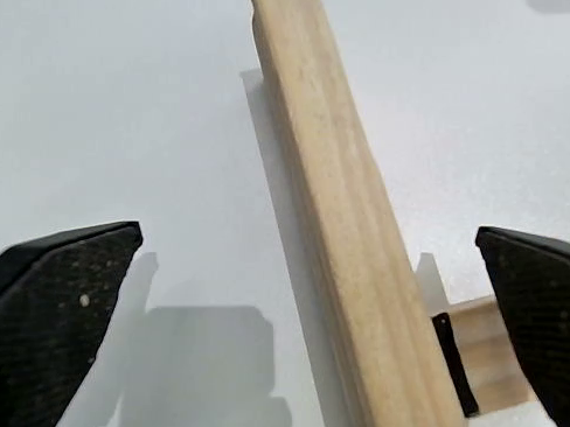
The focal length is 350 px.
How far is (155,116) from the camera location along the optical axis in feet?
0.480

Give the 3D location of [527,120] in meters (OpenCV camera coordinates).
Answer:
(0.094, -0.036, 0.132)

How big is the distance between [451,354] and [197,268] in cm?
8.5

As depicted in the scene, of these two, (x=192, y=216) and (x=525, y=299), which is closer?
(x=525, y=299)

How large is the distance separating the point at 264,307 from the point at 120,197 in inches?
2.68

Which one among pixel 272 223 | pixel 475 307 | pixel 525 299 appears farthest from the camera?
pixel 272 223

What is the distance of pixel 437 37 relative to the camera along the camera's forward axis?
14.6cm

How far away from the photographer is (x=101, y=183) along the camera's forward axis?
0.458ft

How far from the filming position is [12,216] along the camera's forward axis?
140mm

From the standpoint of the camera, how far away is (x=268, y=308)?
0.119 meters

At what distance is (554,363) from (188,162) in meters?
0.125

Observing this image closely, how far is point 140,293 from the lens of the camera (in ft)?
0.411

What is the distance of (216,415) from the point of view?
0.364ft

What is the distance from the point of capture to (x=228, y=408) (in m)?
0.111

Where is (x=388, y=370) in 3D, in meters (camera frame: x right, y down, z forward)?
(0.023, 0.035, 0.076)

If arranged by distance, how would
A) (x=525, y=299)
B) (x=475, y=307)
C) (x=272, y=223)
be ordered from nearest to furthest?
(x=525, y=299)
(x=475, y=307)
(x=272, y=223)

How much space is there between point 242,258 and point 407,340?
65 mm

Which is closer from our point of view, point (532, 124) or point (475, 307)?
point (475, 307)

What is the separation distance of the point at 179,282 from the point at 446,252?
9.4 cm

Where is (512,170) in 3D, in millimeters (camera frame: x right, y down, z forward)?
(85, -16, 127)

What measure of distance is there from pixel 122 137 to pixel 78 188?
0.025 metres

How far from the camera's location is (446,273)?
11.7cm

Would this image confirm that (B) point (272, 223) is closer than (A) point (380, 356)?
No
